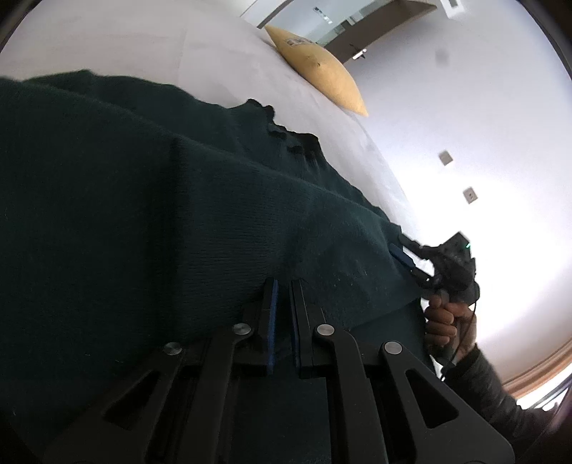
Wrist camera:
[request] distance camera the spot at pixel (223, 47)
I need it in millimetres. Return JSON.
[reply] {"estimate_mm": 276}
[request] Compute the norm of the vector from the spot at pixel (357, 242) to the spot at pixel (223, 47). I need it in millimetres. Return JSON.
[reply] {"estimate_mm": 377}
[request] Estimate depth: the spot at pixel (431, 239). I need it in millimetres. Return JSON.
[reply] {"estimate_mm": 1248}
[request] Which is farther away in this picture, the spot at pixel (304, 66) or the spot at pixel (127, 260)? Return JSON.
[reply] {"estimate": "spot at pixel (304, 66)"}
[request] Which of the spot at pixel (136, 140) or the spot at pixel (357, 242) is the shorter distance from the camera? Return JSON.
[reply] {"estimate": "spot at pixel (136, 140)"}
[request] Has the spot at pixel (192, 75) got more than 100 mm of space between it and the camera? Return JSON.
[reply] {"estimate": true}
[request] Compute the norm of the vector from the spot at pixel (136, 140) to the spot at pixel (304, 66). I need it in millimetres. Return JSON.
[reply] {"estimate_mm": 639}
